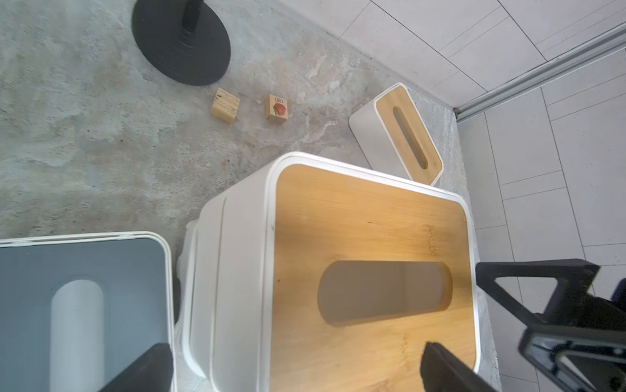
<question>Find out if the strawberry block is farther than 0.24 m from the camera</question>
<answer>Yes</answer>
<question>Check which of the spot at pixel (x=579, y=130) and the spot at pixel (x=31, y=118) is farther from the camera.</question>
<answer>The spot at pixel (x=579, y=130)</answer>
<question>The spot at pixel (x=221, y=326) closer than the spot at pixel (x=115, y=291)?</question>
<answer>Yes</answer>
